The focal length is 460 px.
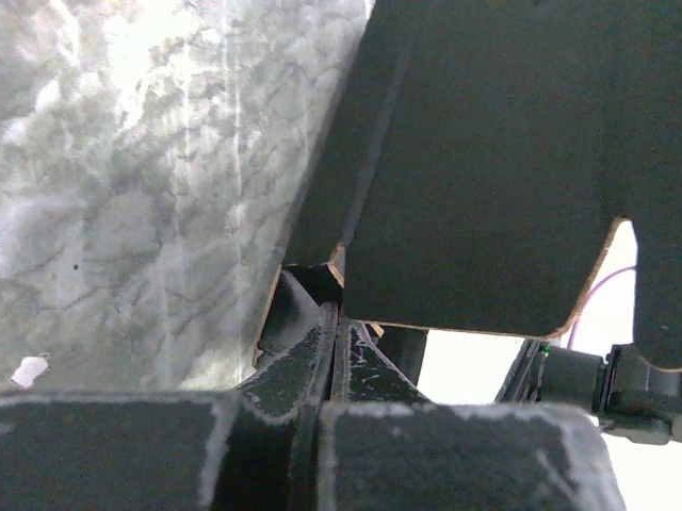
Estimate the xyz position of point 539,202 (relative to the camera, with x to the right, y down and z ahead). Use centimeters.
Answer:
(5.2, -1.4, 11.8)

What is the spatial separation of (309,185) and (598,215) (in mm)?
107

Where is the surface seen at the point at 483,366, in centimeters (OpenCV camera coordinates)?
(11.6, 9.0, 36.8)

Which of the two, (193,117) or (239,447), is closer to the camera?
(239,447)

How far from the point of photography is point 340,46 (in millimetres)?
194

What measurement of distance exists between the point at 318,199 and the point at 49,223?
0.088 meters

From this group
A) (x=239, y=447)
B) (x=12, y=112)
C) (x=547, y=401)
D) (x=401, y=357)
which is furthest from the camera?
(x=547, y=401)

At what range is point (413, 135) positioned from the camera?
15.5 centimetres

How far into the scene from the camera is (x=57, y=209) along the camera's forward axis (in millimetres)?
115

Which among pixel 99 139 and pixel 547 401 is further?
pixel 547 401

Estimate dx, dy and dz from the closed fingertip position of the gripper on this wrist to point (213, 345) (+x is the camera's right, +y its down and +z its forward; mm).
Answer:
(-43, 12, 7)

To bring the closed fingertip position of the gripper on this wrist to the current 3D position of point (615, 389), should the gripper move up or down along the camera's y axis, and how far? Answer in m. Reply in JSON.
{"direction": "down", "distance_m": 0.104}

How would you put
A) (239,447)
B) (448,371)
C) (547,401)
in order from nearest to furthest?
1. (239,447)
2. (448,371)
3. (547,401)

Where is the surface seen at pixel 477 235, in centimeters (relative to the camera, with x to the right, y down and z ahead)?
(3.8, -0.5, 12.4)

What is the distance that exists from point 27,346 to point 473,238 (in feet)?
0.379

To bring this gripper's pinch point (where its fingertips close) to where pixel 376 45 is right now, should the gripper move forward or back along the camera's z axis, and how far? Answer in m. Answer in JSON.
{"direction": "forward", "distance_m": 0.039}

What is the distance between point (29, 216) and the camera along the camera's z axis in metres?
0.111

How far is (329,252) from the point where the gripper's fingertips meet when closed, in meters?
0.021

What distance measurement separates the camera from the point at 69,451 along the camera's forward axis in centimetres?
3.2

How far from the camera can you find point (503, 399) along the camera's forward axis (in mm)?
415

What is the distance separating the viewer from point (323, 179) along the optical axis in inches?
6.99

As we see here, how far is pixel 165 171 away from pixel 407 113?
0.082 meters

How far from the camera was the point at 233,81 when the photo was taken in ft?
0.503

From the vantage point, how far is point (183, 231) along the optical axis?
0.470 feet

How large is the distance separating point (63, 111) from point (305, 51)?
0.309ft

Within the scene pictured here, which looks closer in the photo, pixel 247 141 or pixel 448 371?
pixel 247 141

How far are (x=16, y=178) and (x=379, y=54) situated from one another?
134 millimetres
